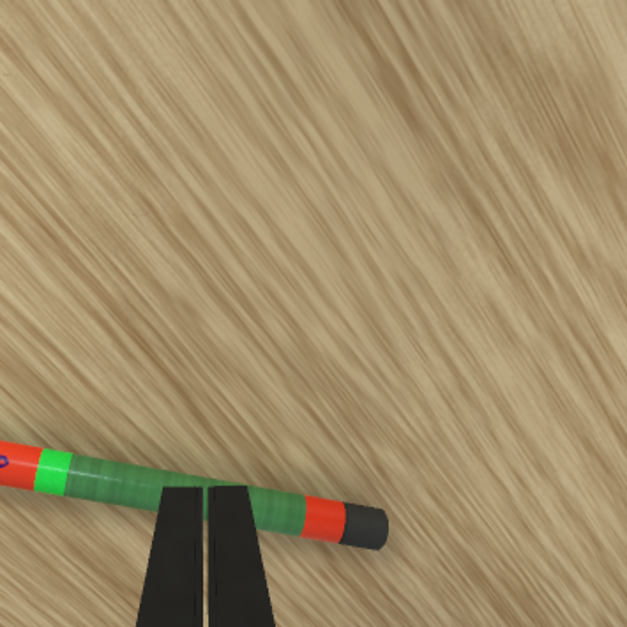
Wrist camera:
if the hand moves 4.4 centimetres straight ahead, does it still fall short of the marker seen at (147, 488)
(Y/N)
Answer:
Y
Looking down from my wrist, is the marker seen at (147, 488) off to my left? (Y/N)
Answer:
Y
